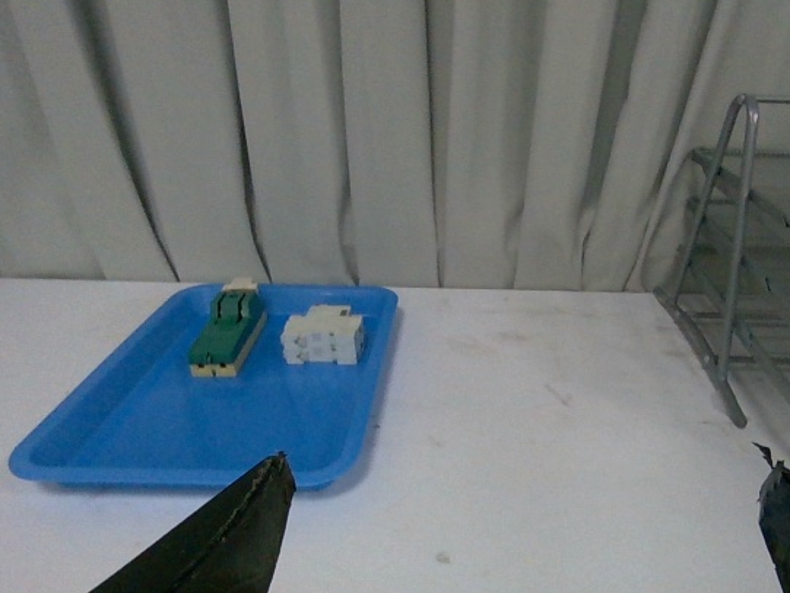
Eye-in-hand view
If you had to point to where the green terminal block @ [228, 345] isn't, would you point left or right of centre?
right
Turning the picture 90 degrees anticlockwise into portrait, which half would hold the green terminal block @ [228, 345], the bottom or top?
bottom
